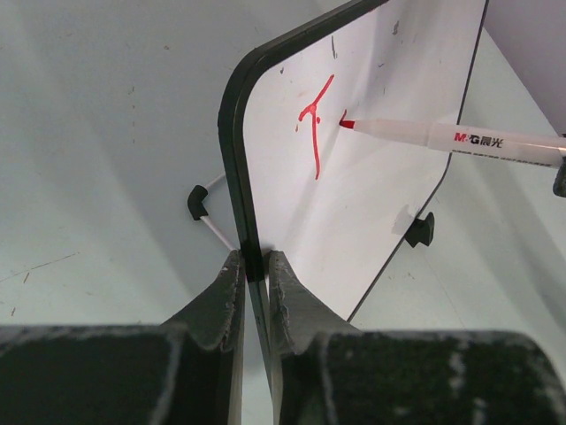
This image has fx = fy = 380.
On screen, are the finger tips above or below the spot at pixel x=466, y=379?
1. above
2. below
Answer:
1.
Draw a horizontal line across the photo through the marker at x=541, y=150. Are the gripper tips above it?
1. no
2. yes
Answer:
1.
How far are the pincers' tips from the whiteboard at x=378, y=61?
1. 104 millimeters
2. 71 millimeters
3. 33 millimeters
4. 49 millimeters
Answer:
1.
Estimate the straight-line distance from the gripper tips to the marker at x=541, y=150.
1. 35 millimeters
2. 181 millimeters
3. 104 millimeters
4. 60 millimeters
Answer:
3.
